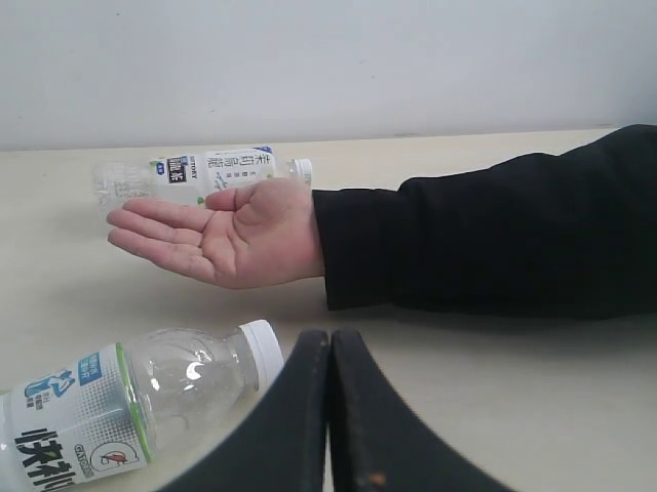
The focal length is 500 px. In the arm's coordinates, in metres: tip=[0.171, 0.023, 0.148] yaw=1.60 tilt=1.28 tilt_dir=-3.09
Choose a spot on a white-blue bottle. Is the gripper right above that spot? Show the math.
White-blue bottle: pixel (205, 169)
Spot straight below the gripper: below the picture
Offset right in the picture: about -0.122 m
Offset up in the picture: about 0.349 m
Picture right, in the arm's axes = (cos(yaw), sin(yaw)) = (cos(1.60), sin(1.60)) = (-0.029, 1.000)
Picture up, in the arm's axes = (-sin(yaw), cos(yaw)) = (-1.000, -0.029)
Move = offset right * picture right + offset up * picture up = -0.122 * (-0.029, 1.000) + 0.349 * (-1.000, -0.029) = (-0.345, -0.132) m
Goal = tip + move = (0.171, 0.023) + (-0.345, -0.132) = (-0.174, -0.109) m
Distance to move = sqrt((-0.345)^2 + (-0.132)^2) = 0.369 m
Lined up (within 0.02 m)? 0.369 >= 0.02, so no
